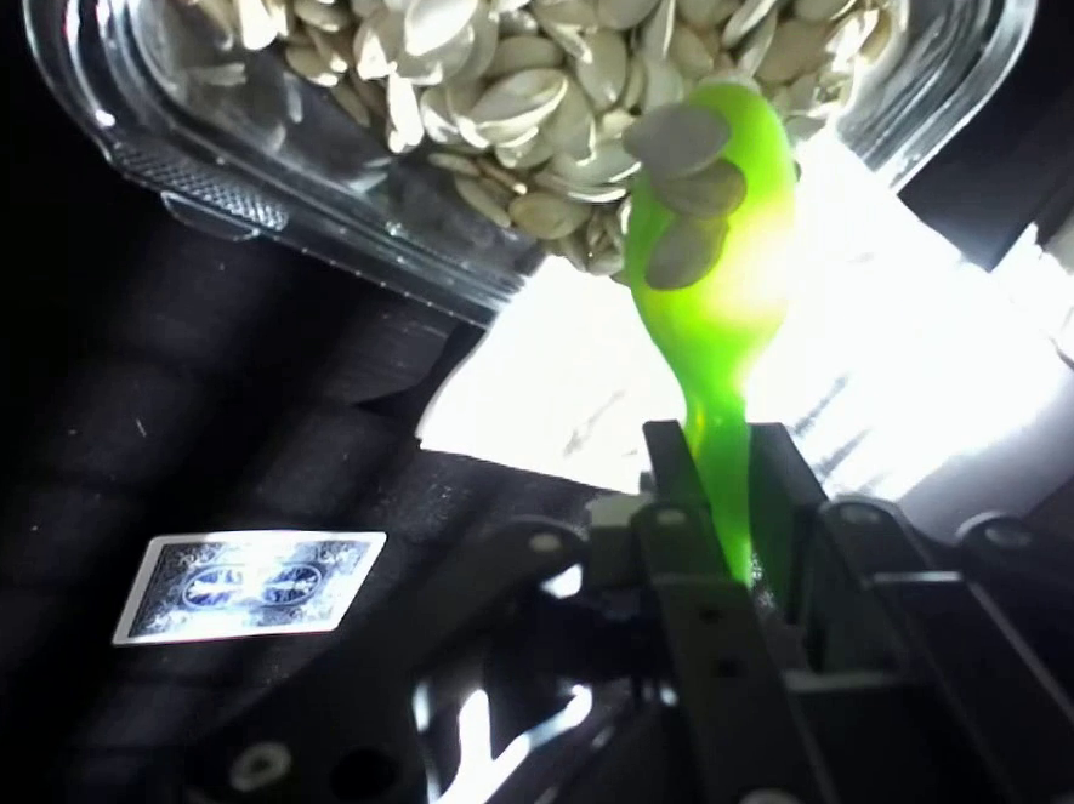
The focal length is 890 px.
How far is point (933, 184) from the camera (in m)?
0.333
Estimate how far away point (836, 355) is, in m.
0.383
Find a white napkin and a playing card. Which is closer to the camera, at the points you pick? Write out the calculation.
White napkin: pixel (537, 392), depth ~ 32.4 cm
Playing card: pixel (251, 587), depth ~ 35.8 cm
Compare the depths: 32.4 < 35.8
Answer: white napkin
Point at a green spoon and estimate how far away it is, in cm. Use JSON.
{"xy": [711, 337], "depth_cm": 14.4}
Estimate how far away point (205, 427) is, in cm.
29.0
